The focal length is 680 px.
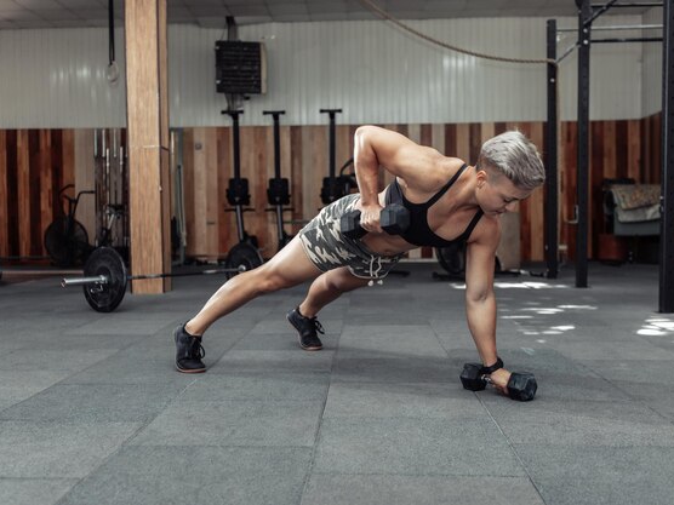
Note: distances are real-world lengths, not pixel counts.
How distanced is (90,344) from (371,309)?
1.78 meters

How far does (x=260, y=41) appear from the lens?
935cm

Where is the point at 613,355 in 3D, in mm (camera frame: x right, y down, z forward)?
(1093, 407, 2686)

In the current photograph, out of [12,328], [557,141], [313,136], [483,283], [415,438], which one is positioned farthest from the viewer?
[313,136]

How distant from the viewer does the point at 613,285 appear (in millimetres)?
5606

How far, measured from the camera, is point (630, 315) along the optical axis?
12.5 feet

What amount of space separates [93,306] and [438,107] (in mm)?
6517

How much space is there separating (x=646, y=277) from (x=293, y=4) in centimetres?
538

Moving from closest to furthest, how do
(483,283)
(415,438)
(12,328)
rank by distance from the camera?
(415,438), (483,283), (12,328)

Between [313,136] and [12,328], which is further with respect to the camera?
[313,136]

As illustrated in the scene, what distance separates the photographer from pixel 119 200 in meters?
9.32

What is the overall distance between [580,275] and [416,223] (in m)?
3.77

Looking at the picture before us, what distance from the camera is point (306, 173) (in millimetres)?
9521

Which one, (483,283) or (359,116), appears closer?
(483,283)

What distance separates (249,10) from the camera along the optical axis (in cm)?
888

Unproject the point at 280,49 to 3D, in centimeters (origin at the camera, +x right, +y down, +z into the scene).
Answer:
(-79, -284, 945)

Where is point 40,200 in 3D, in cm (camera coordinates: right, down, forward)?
(-425, -75, 969)

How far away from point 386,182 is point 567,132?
8.41 feet

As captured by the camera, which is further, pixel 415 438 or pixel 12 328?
pixel 12 328

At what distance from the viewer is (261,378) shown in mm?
2301

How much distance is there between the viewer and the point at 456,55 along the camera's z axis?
30.6ft

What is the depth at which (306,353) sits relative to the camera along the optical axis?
276cm

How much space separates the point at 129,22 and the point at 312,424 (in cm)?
435
